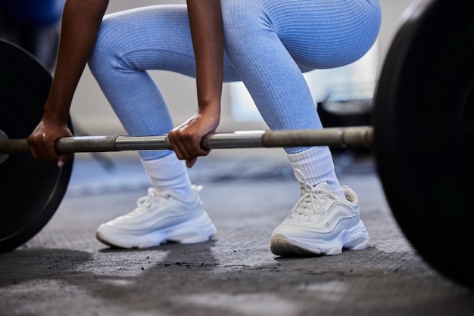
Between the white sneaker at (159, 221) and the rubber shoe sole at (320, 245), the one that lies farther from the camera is the white sneaker.
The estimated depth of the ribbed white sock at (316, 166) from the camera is 6 ft.
